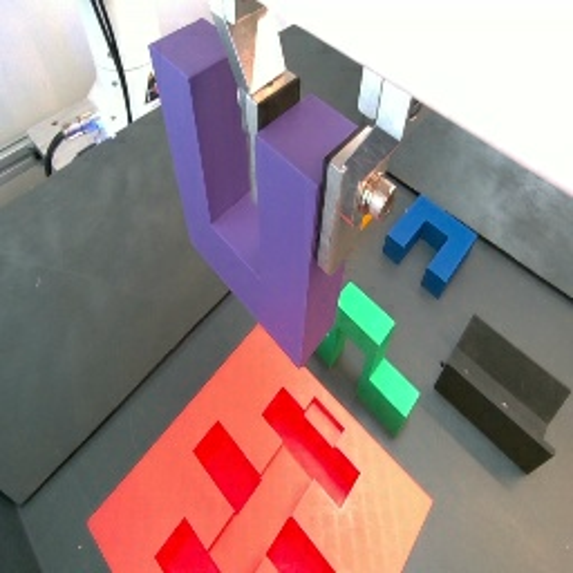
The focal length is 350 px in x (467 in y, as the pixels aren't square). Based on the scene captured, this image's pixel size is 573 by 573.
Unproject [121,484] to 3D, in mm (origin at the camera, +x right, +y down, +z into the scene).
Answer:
(-151, 141, 334)

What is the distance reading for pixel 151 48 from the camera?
0.545 ft

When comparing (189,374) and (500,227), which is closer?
(189,374)

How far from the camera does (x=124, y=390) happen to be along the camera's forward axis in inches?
16.71

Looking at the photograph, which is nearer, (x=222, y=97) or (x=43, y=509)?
(x=222, y=97)

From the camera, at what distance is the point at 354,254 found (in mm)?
550

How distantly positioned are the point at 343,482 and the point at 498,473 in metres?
0.18

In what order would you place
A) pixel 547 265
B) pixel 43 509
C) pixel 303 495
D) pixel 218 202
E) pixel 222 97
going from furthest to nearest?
pixel 547 265
pixel 43 509
pixel 303 495
pixel 218 202
pixel 222 97

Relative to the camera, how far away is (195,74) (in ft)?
0.51

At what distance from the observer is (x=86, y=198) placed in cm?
39.8

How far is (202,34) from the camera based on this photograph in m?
0.17

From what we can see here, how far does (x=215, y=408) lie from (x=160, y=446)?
6.2cm

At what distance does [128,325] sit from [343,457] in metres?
0.28

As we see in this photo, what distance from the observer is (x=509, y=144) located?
0.214ft

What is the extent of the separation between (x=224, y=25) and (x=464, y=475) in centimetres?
42.1

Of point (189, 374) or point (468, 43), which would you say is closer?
point (468, 43)

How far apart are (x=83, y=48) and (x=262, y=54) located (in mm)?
784

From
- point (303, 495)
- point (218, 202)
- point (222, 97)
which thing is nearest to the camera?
point (222, 97)

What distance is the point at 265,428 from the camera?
362 millimetres

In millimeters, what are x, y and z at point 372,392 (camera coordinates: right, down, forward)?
(108, 90, 406)

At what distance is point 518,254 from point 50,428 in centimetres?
65.5

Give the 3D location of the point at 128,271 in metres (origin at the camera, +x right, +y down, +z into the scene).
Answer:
(-0.184, -0.016, 0.425)

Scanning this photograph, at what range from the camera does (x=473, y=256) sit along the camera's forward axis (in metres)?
0.55
